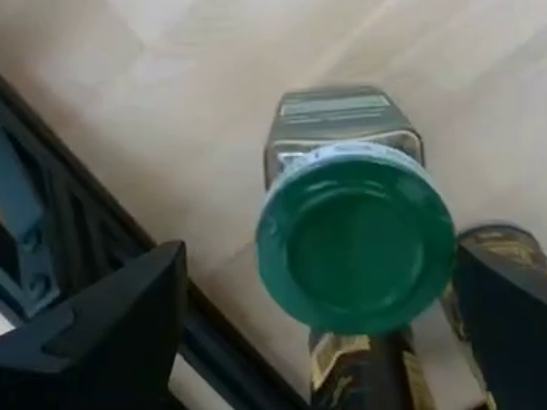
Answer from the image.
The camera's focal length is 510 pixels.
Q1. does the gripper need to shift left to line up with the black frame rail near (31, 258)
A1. yes

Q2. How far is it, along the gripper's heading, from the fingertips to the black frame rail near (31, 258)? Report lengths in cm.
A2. 6.8 cm or so.

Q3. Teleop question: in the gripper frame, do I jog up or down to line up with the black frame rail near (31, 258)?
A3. Move the gripper down.

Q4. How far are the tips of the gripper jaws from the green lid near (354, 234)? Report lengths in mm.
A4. Roughly 12 mm.

